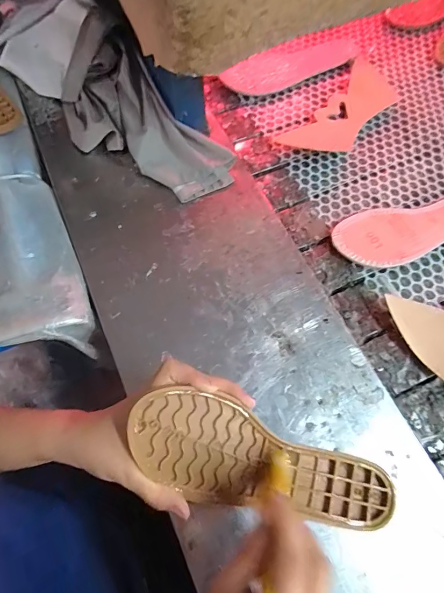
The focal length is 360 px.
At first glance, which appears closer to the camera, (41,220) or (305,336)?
(305,336)

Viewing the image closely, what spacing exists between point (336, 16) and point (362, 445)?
1.448 feet

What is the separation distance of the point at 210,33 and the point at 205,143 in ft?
0.42

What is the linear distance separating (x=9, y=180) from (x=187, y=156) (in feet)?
0.76

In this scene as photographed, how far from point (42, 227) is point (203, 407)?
0.958 feet

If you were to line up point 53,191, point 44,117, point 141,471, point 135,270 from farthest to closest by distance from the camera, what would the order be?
point 44,117
point 53,191
point 135,270
point 141,471

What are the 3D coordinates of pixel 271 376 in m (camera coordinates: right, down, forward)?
(0.051, 0.082, 0.367)

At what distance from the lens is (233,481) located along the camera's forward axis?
1.010ft

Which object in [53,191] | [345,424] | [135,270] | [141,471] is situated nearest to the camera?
[141,471]

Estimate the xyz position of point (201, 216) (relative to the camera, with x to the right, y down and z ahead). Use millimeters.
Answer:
(-25, -98, 440)

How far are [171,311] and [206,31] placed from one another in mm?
280

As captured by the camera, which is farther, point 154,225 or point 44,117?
point 44,117

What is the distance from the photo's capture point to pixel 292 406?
0.36 m

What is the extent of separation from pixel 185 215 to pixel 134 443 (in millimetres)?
266

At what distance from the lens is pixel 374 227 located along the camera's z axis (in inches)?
17.70

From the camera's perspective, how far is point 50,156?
0.48 metres

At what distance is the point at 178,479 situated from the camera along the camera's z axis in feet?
0.97

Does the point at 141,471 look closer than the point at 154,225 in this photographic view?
Yes

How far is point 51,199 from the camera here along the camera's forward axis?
44.9cm

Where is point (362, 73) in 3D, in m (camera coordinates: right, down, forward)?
(0.218, -0.348, 0.564)

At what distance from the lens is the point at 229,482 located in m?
0.31

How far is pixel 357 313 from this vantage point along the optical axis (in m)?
0.42

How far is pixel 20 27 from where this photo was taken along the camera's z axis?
20.73 inches
